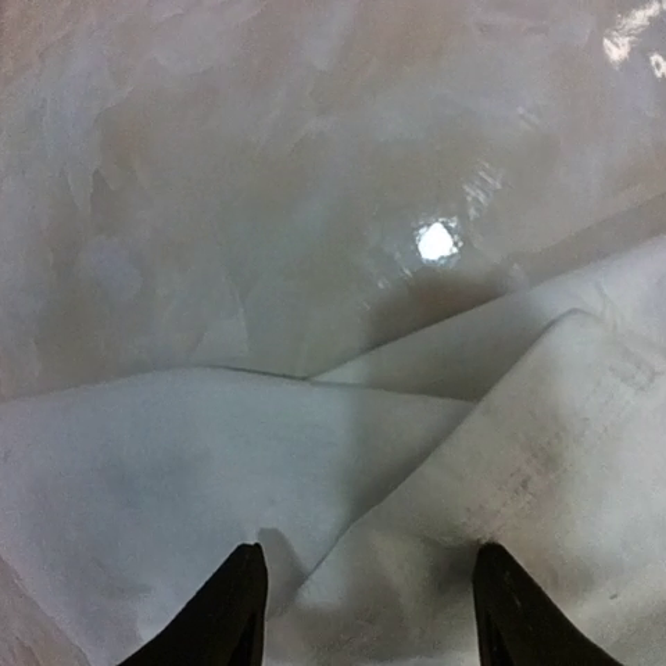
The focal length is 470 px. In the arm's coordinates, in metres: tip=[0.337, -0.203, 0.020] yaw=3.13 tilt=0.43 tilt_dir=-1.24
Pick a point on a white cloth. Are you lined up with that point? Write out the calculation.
White cloth: at (654, 512)
Going straight down, the gripper lands at: (371, 564)
Offset right in the image ≈ 0.062 m
Offset up in the image ≈ 0.013 m
Image right, in the arm's axes = (cos(yaw), sin(yaw)) = (cos(3.13), sin(3.13)) = (-1.000, 0.012)
Image up, in the arm's axes = (-sin(yaw), cos(yaw)) = (-0.012, -1.000)
Move = offset right × image right + offset up × image up = 0.062 × (-1.000, 0.012) + 0.013 × (-0.012, -1.000) = (-0.062, -0.012) m
Target = tip + move = (0.337, -0.203) + (-0.062, -0.012) = (0.275, -0.215) m
Length of the move = √((-0.062)² + (-0.012)²) = 0.063 m
Lined up (within 0.02 m)? 0.063 ≥ 0.02, so no
